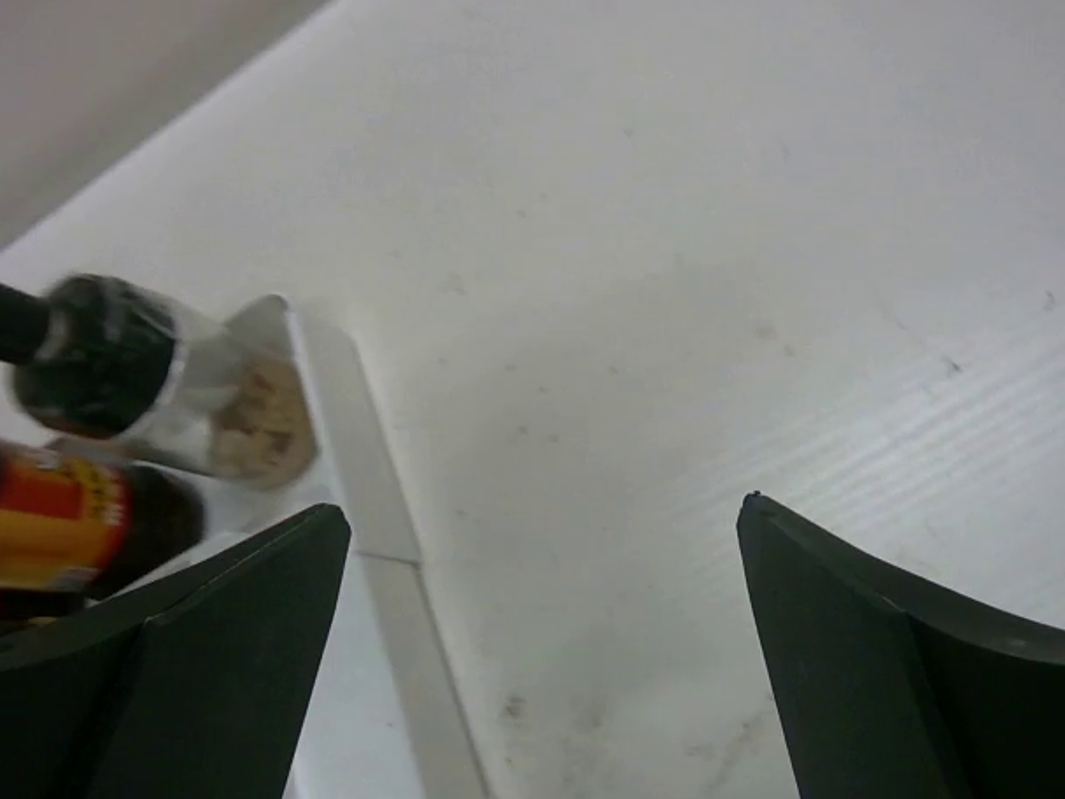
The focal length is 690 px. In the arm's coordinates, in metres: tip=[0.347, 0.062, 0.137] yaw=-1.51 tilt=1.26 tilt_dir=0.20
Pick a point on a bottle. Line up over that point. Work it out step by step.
Bottle: at (88, 526)
Going straight down, the gripper lands at: (677, 582)
Gap right in the image ≈ -0.228 m
Gap up in the image ≈ 0.028 m
Image right, in the arm's axes = (cos(yaw), sin(yaw)) = (cos(-1.51), sin(-1.51)) = (0.061, -0.998)
Image up, in the arm's axes = (-sin(yaw), cos(yaw)) = (0.998, 0.061)
Move = gap right × image right + gap up × image up = -0.228 × (0.061, -0.998) + 0.028 × (0.998, 0.061) = (0.014, 0.229) m
Goal = tip + move = (0.347, 0.062) + (0.014, 0.229) = (0.361, 0.291) m
Length of the move = √(0.014² + 0.229²) = 0.229 m
Already lined up (within 0.02 m)? 0.229 ≥ 0.02, so no
